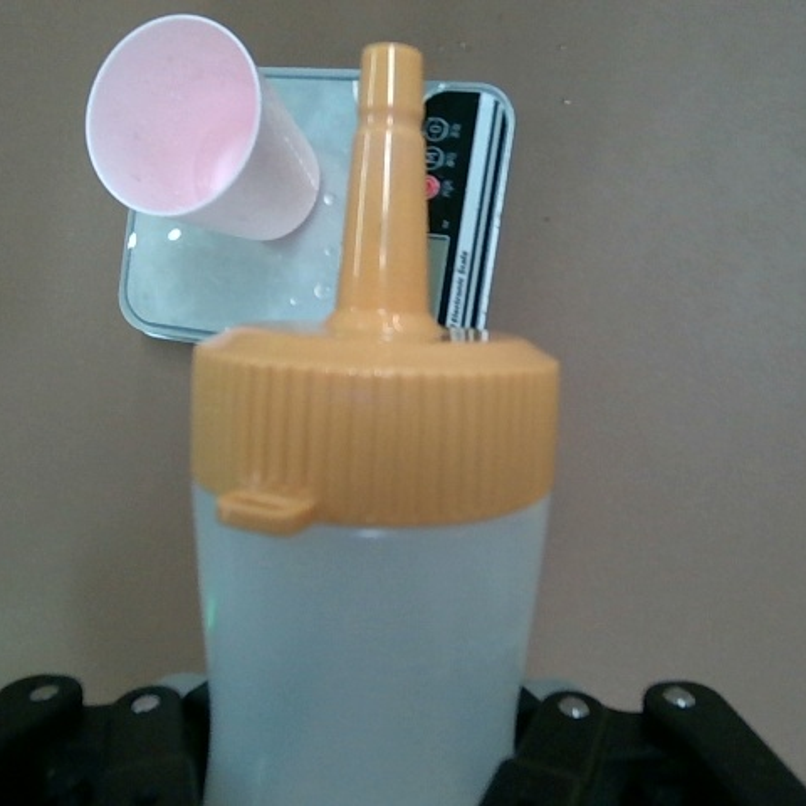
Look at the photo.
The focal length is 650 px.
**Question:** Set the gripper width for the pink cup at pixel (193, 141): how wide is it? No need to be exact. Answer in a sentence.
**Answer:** For the pink cup at pixel (193, 141), the width is 7 cm.

